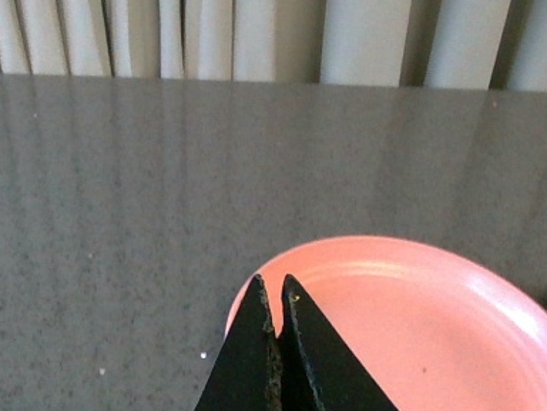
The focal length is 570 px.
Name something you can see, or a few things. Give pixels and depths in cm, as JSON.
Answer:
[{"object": "plate", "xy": [467, 371], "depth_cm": 34.7}]

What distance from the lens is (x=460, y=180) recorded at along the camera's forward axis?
21.30 inches

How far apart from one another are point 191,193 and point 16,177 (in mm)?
159

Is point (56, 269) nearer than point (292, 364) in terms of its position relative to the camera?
No

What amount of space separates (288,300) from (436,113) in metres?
0.610

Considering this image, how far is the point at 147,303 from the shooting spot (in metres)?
0.375

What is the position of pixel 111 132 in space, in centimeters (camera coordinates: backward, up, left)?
(-57.1, 7.6, 16.7)

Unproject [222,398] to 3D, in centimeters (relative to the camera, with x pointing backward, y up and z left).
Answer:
(-7.1, -2.3, 0.6)

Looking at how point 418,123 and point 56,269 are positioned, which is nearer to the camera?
point 56,269

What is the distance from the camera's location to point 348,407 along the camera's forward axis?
7.1 centimetres

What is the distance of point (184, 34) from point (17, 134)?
0.752 feet

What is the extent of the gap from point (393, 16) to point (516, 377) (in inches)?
17.37

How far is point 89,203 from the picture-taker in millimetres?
464

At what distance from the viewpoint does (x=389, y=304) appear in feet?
1.268

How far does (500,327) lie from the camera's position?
372 millimetres

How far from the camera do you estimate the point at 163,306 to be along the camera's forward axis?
1.226 ft

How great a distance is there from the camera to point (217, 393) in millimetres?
72

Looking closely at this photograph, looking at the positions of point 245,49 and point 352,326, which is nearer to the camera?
point 352,326
